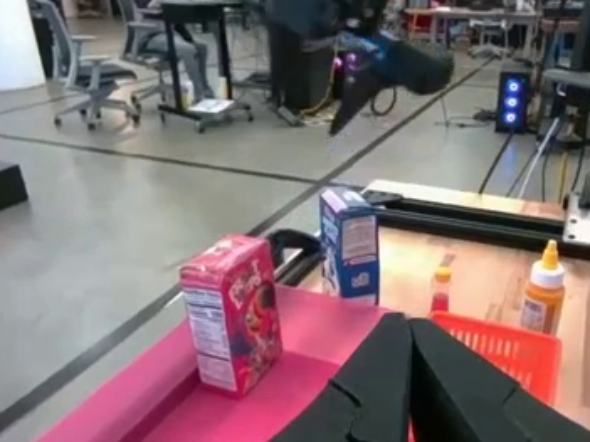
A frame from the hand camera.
Prompt: What's the sideways direction that gets the gripper clear of the red cereal carton at 227,278?
Response: right

Prompt: Horizontally in the frame, is the blue carton at 347,214 to the right or left of the hand?
Response: left

Prompt: Would the gripper's fingertips be past the blue carton at 347,214 after a 69 cm push forward?
Response: yes

